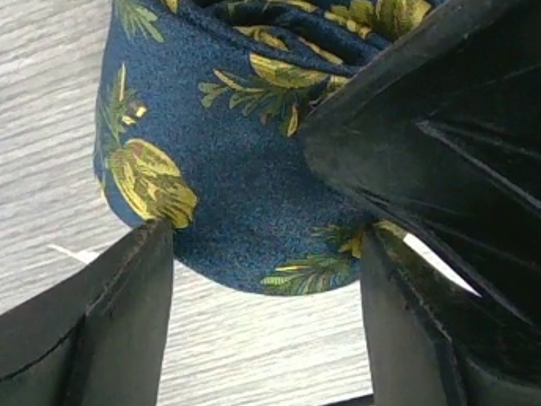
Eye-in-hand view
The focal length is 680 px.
Estimate depth: the point at (158, 16). Answer in cm. Use a full sentence.
Measured from the camera, the point at (158, 16) is 12.2cm away.

The point at (518, 114) and the point at (167, 11): distance? Answer in cm. Use a full sentence.
Going straight from the point at (518, 114) to the point at (167, 11) covers 6.8cm.

Need depth of the point at (8, 2) from the camera. Answer in cm. Use a full sentence.
The distance from the camera to the point at (8, 2) is 17.8cm.

Work out which of the point at (167, 11) and the point at (106, 16) is closer to the camera. Use a full sentence.
For the point at (167, 11) versus the point at (106, 16), closer to the camera is the point at (167, 11).

How far is the point at (8, 2) away from the point at (158, 16)? Answer in cm. Use a full sentence.
The distance separating the point at (8, 2) and the point at (158, 16) is roughly 7.7cm.

Can you estimate how far the point at (63, 230) is from the point at (301, 378)? Answer in cm. Use a full sentence.
The distance of the point at (301, 378) from the point at (63, 230) is about 10.9cm.

Checking: how far is the point at (63, 230) from my camera right now? Answer in cm. Use a full sentence.
The point at (63, 230) is at a depth of 22.3cm.

Depth of the point at (301, 378) from the viewer? Answer in cm. Use a full sentence.
The point at (301, 378) lies at roughly 26.9cm from the camera.

